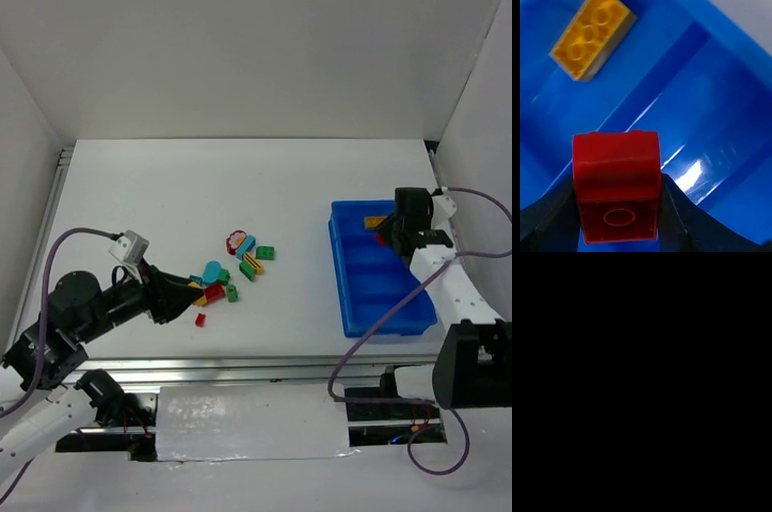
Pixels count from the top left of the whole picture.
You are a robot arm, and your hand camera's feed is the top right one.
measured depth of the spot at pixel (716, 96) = 23.9cm
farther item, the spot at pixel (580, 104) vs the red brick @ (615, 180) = the spot at pixel (580, 104)
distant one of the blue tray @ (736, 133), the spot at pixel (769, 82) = the blue tray @ (736, 133)
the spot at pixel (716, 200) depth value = 24.6cm
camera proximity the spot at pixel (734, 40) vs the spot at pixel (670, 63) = the spot at pixel (734, 40)
